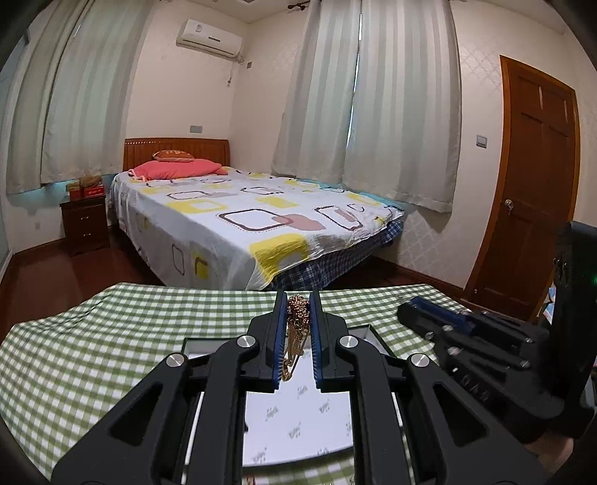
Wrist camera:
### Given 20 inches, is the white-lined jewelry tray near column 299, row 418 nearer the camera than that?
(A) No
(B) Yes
B

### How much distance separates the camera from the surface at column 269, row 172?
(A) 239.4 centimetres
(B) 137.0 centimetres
A

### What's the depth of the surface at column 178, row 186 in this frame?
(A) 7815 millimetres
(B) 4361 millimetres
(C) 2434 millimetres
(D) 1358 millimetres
D

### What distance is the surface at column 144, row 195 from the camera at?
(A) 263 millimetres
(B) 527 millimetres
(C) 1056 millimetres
C

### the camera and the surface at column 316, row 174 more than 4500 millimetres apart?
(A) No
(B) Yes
A

